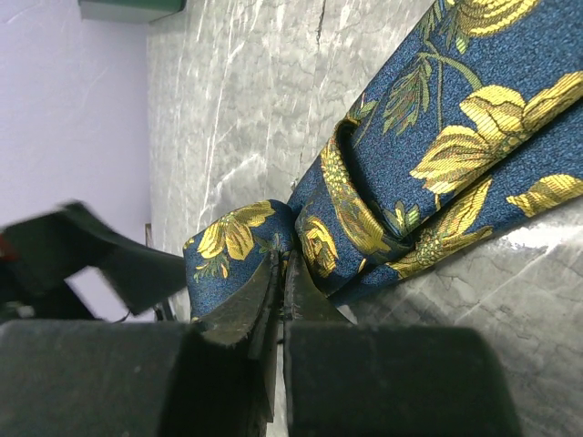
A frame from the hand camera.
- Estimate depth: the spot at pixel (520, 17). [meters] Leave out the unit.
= 0.065
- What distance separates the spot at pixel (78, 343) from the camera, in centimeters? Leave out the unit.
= 3.3
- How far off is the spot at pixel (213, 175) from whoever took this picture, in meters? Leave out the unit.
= 0.288
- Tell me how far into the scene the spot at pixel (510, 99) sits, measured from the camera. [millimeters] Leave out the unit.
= 68
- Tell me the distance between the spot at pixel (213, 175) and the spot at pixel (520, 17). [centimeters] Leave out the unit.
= 24.8
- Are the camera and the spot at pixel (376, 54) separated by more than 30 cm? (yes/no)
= no
